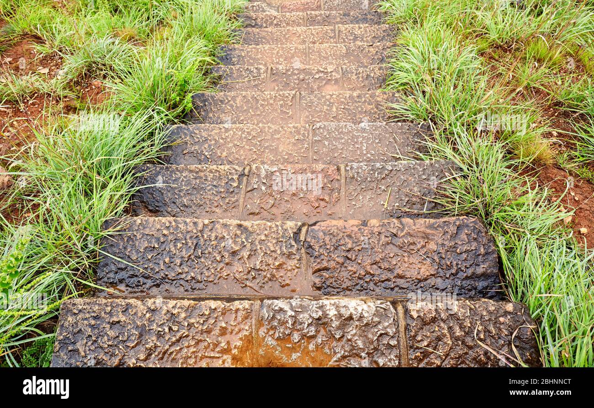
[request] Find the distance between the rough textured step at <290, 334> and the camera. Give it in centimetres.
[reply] ~80.6 centimetres.
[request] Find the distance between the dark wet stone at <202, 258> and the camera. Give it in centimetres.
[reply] ~93.9 centimetres.
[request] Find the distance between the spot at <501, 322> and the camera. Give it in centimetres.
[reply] ~82.0 centimetres.
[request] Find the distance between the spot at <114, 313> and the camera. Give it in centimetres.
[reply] ~82.1 centimetres.
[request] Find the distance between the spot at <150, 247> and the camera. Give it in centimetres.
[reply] ~95.1 centimetres.
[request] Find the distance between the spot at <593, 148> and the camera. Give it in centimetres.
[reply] ~122.4 centimetres.
